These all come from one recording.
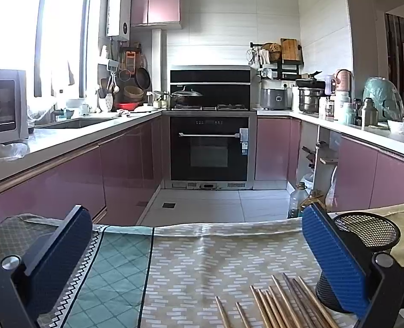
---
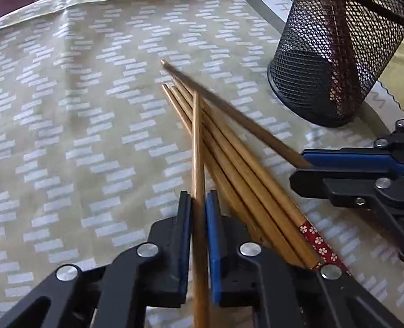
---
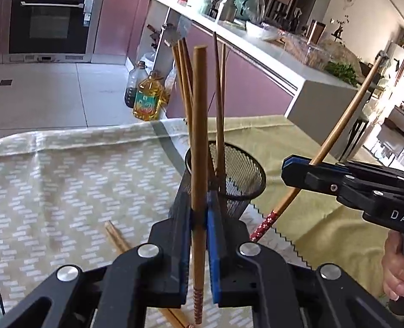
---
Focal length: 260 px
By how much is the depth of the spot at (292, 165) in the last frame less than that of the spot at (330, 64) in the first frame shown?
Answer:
180.2cm
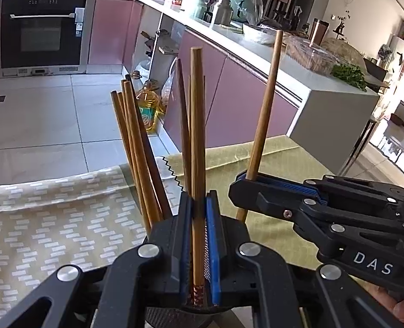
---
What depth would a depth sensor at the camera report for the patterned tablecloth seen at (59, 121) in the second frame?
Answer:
About 14.6cm
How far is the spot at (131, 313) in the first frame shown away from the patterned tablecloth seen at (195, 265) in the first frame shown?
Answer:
About 12.0cm
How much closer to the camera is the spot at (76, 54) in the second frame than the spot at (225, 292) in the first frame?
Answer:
12.8cm
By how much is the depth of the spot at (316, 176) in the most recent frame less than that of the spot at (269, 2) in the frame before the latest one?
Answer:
266.3cm
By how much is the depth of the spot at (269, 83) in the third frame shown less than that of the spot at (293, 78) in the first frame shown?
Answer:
184.1cm
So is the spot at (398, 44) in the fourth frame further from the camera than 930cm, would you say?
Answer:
No
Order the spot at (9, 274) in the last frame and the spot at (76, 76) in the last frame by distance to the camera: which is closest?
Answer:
The spot at (9, 274) in the last frame
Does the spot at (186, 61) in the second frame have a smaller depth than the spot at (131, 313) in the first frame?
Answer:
Yes
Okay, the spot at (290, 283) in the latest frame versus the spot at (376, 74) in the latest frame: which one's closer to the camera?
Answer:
The spot at (290, 283) in the latest frame
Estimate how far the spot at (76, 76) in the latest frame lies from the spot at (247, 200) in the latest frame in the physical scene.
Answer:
About 235.4cm
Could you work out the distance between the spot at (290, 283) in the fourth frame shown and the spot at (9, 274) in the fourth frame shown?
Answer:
About 27.2cm
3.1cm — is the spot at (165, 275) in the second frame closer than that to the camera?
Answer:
No
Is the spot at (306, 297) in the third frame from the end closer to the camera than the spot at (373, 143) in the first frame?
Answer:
Yes
